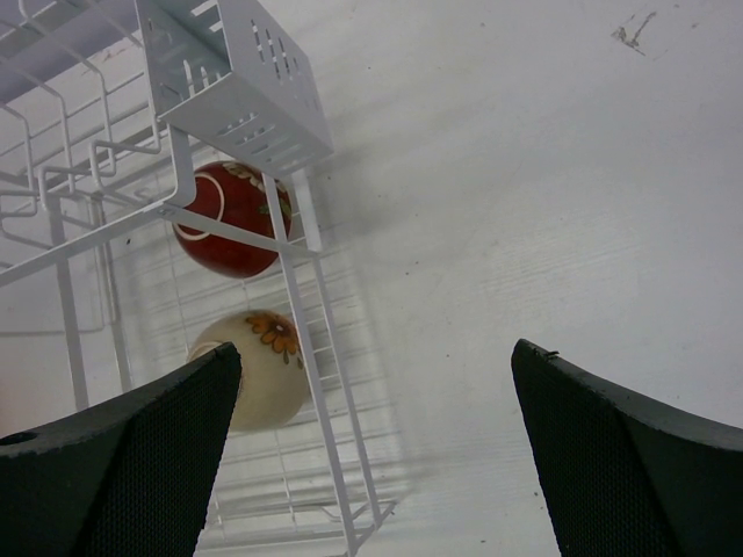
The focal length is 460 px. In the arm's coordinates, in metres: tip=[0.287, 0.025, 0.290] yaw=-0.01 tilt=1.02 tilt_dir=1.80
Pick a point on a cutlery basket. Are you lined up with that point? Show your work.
Cutlery basket: pixel (232, 81)
Going straight down, the gripper lands at: (495, 335)
Offset right in the image ≈ -0.086 m
Offset up in the image ≈ 0.122 m
Image right, in the arm's axes = (cos(yaw), sin(yaw)) = (cos(-0.01), sin(-0.01)) = (1.000, -0.010)
Image up, in the arm's axes = (-sin(yaw), cos(yaw)) = (0.010, 1.000)
Move = offset right × image right + offset up × image up = -0.086 × (1.000, -0.010) + 0.122 × (0.010, 1.000) = (-0.085, 0.123) m
New position = tip + move = (0.287, 0.025) + (-0.085, 0.123) = (0.202, 0.148) m
Distance to move = √((-0.085)² + 0.123²) = 0.150 m
Lined up (within 0.02 m)? 0.150 ≥ 0.02, so no
